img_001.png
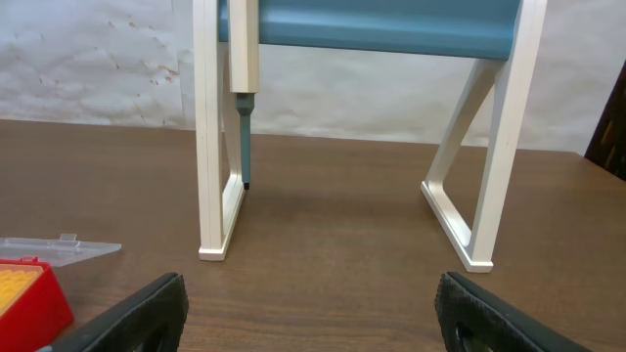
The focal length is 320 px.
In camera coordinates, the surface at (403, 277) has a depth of 32.6 centimeters.
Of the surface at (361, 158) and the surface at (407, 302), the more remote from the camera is the surface at (361, 158).
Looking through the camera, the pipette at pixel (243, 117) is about 28.6 centimeters away.
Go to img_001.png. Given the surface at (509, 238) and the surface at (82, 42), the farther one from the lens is the surface at (82, 42).
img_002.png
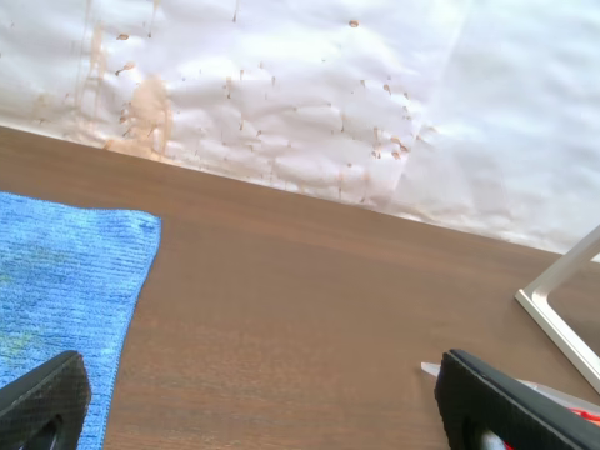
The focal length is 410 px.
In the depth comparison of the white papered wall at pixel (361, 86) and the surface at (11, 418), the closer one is the surface at (11, 418).
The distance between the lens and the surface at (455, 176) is 66.2 centimeters.
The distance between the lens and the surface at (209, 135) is 57.7 centimeters.
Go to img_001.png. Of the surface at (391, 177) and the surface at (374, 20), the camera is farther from the surface at (391, 177).
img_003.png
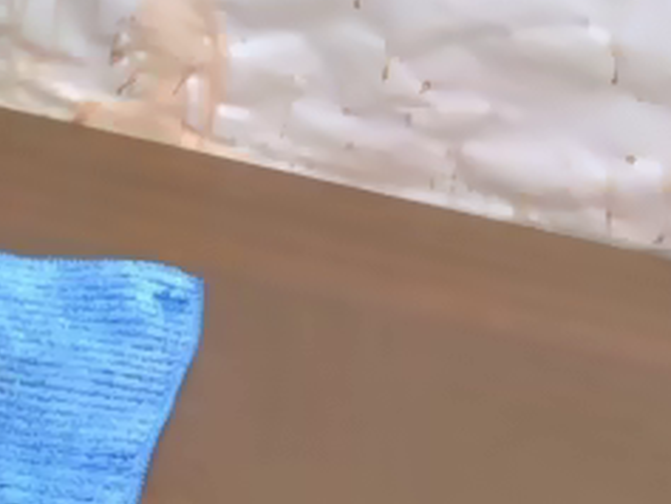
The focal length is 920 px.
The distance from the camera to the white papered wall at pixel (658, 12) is 56.3 centimeters.
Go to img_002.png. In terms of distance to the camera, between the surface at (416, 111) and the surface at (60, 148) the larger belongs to the surface at (416, 111).
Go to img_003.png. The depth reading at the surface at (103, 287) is 43.5 centimeters.
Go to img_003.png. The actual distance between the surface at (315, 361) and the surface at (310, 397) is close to 3.0 centimeters.
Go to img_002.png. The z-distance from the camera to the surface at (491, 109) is 62.1 centimeters.
